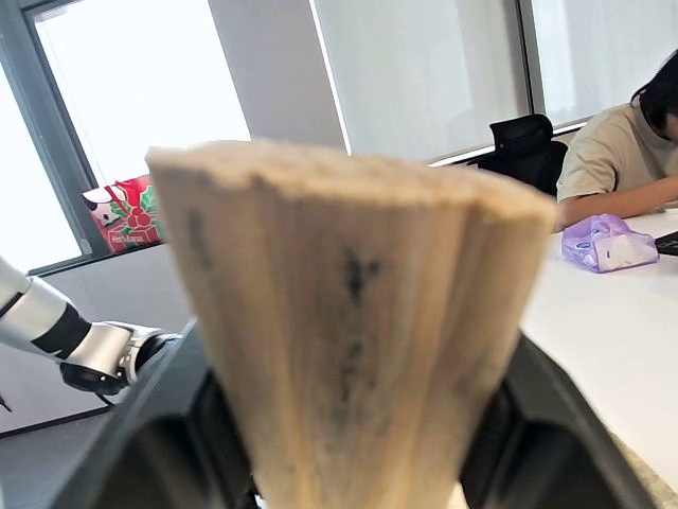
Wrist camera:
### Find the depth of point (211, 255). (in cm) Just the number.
5.2

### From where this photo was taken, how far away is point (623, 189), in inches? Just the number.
33.3

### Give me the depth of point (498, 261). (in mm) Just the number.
53

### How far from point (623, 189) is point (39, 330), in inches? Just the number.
47.6

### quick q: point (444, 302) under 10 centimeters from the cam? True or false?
True

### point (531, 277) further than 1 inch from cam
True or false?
True

